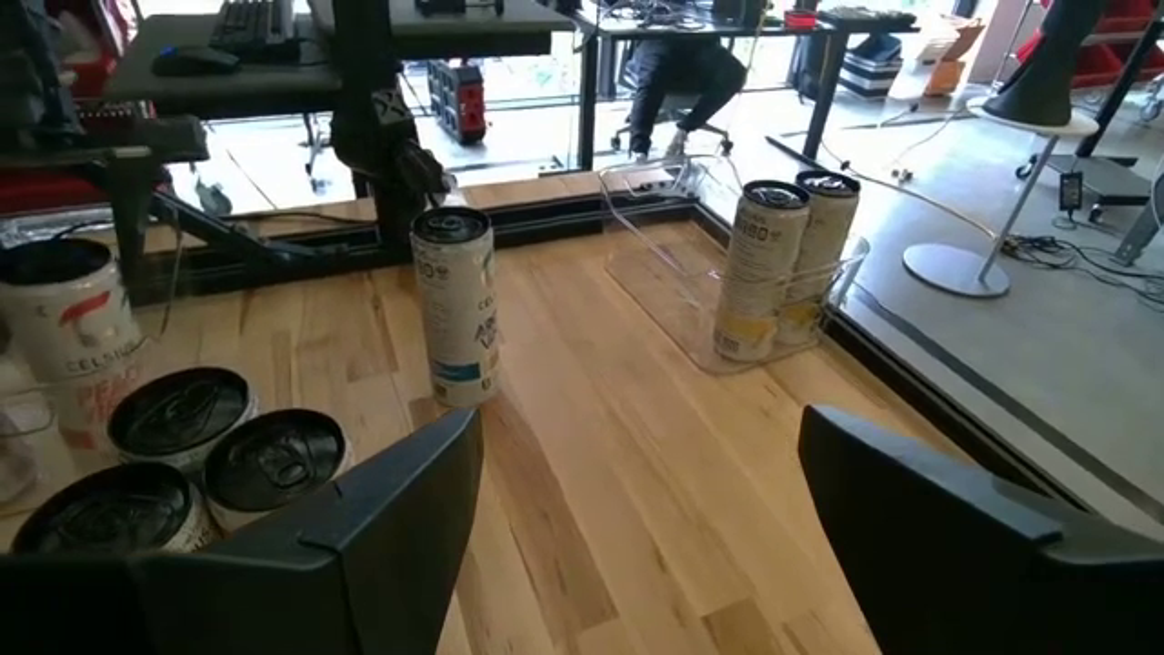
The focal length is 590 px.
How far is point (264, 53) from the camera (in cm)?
104.4
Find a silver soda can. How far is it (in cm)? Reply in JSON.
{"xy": [773, 201], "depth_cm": 47.0}
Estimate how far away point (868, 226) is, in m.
2.812
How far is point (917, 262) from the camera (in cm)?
250.4
